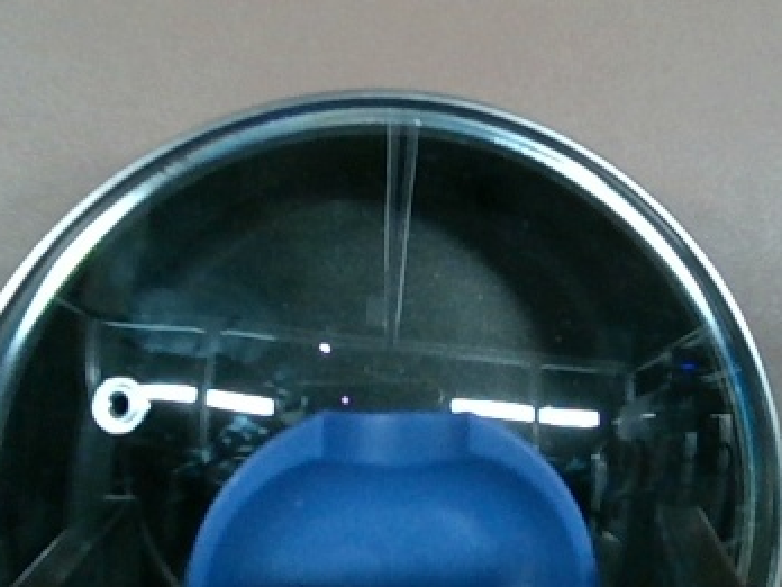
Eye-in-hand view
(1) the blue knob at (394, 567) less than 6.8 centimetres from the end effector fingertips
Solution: yes
